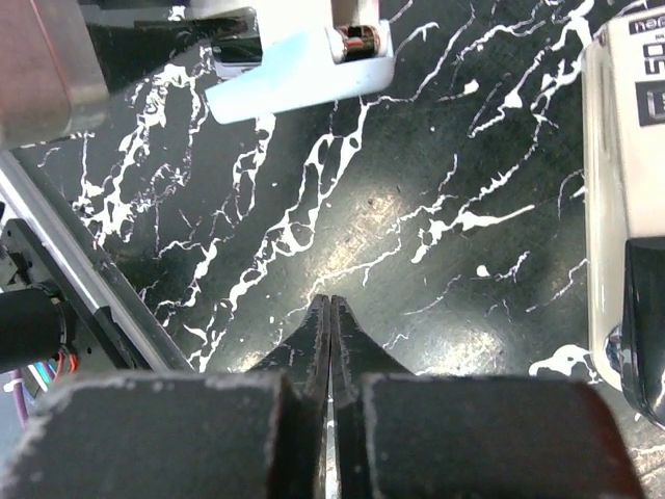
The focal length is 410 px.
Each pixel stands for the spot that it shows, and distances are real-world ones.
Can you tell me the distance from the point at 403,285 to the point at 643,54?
13.8 centimetres

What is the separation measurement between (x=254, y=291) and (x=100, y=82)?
6.81 inches

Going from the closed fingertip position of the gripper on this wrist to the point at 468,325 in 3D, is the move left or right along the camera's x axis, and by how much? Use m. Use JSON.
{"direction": "right", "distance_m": 0.070}

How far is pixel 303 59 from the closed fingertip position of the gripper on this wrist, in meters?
0.08

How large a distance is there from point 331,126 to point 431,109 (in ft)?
0.19

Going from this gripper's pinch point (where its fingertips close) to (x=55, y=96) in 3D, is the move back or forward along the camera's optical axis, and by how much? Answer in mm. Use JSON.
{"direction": "back", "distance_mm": 45}

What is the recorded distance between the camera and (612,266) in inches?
7.04

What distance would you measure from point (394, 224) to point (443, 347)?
0.233 ft

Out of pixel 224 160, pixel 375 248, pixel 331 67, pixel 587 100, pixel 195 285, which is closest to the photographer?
pixel 331 67

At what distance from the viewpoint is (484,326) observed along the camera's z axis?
0.676 ft

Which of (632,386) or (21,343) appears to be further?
(21,343)

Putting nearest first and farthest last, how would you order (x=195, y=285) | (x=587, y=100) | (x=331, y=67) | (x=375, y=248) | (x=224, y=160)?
(x=331, y=67) → (x=587, y=100) → (x=375, y=248) → (x=224, y=160) → (x=195, y=285)

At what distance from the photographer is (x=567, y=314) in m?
0.19

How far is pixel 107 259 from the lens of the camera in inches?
12.91

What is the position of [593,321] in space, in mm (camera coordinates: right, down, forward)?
(118, 31, 185)

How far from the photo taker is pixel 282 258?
0.26 m

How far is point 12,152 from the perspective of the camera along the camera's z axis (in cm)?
37.0

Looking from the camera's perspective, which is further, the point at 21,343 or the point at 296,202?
the point at 21,343

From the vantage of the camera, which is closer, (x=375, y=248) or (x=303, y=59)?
(x=303, y=59)

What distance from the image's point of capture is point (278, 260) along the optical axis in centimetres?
25.6

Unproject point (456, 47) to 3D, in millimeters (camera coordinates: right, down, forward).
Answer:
(59, -102, 199)

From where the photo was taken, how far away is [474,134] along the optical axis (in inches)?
7.86

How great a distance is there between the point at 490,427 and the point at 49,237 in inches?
16.41

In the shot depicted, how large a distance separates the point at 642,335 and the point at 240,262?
0.21 meters

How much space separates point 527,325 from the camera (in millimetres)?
198

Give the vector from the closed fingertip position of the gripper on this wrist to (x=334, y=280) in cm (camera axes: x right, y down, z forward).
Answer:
(0.0, -0.4, 9.2)

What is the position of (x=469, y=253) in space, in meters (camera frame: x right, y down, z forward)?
(0.067, 0.000, 0.206)
